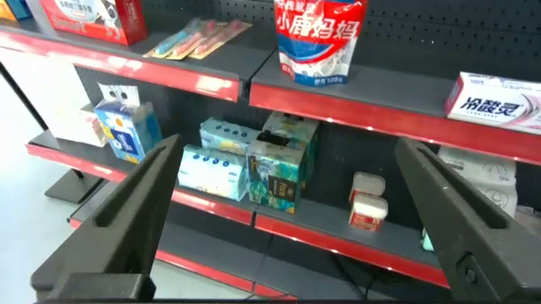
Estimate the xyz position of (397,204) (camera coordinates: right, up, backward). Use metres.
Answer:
(0.369, -0.139, -0.797)

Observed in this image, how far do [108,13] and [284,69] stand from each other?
1.321 ft

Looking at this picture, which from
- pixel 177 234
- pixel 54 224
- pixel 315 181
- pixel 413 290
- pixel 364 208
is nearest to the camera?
pixel 364 208

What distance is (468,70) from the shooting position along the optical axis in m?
0.531

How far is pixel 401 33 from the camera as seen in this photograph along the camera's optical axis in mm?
631

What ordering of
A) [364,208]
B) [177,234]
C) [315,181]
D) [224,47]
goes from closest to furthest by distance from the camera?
1. [224,47]
2. [364,208]
3. [315,181]
4. [177,234]

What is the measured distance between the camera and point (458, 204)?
0.084 metres

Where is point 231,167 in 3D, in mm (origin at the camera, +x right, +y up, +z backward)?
(-111, -29, -769)

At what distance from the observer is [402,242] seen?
0.713 metres

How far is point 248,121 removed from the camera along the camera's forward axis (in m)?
0.891

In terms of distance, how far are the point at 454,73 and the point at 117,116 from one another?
2.837ft

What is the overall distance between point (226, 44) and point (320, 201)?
0.495 meters

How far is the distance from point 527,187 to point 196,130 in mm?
1038

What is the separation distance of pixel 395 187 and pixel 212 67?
2.097 feet

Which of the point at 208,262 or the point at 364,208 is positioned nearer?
the point at 364,208

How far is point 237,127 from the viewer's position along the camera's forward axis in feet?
2.771

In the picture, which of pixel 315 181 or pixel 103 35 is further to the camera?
pixel 315 181

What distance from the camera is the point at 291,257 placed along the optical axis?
108.1cm

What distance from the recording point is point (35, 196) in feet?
6.126

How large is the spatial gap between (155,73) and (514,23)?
2.427 feet

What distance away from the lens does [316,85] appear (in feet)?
1.575

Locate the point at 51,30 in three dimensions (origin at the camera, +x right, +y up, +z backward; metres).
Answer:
(-0.540, 0.313, -0.672)

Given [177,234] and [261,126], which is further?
[177,234]
